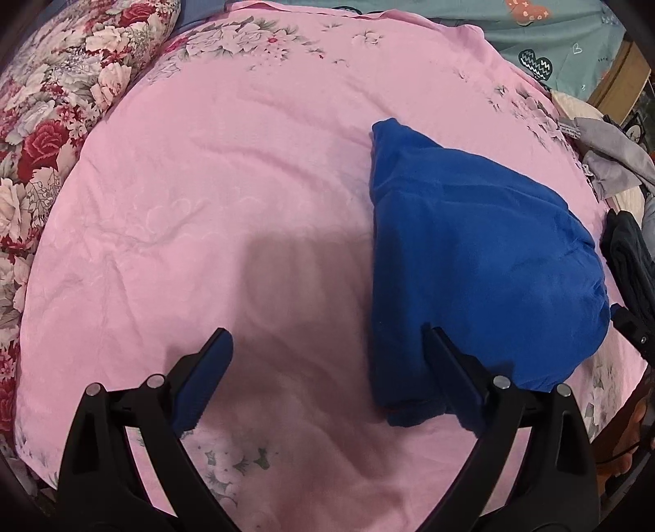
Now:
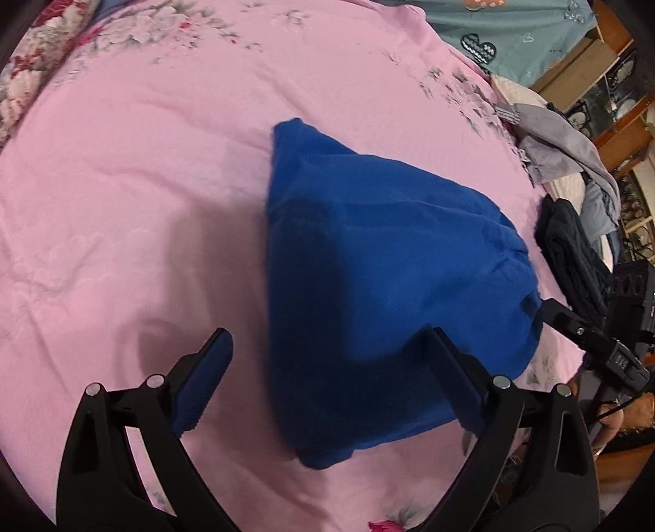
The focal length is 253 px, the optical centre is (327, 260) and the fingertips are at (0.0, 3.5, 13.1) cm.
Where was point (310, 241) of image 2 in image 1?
[418, 208]
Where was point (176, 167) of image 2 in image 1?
[286, 151]
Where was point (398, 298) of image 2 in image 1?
[490, 263]
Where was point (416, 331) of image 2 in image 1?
[503, 294]
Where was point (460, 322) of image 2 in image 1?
[540, 296]
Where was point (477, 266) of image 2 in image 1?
[552, 248]
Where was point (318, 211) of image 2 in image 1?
[421, 188]
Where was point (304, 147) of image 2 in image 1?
[401, 142]
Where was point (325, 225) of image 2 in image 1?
[428, 199]
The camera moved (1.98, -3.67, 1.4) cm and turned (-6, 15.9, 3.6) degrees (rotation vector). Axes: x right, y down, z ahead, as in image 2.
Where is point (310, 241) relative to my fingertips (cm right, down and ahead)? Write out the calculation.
In image 1: (418, 208)
Lens distortion: small
Without the rotation = (418, 208) rotated by (6, -15.9, -3.6) degrees = (341, 180)
Shift in y = 180 - 241 = -61 px
Pixels from centre = 180 - 260 = -80 px
Depth = (focal length * move down - pixels from centre * move ahead) / shift = (253 * (-3.67) - (-80) * 1.4) / (-61) = (-928.51 - (-112)) / (-61) = -816.51 / (-61) = 13.4 cm
Right of the camera = (x - centre x) * depth / focal length = (310 - 327) * 13.4 / 253 = -0.9 cm
Down from the camera = (y - centre y) * depth / focal length = (241 - 260) * 13.4 / 253 = -1.0 cm
Offset = (right, down, depth) - fingertips = (-0.9, -1.0, 13.4) - (0.0, 3.5, 13.1) = (-0.9, -4.5, 0.3) cm
Between the fingers? no
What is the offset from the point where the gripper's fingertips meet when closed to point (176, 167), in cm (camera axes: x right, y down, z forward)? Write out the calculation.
In image 1: (286, 151)
Lens distortion: too large to triangulate
Depth ~ 15.1 cm
Right of the camera ~ -11.0 cm
Down from the camera ~ -6.8 cm
Offset = (right, down, depth) - fingertips = (-11.0, -6.8, 15.1) - (0.0, 3.5, 13.1) = (-11.0, -10.3, 2.0) cm
Between the fingers? no
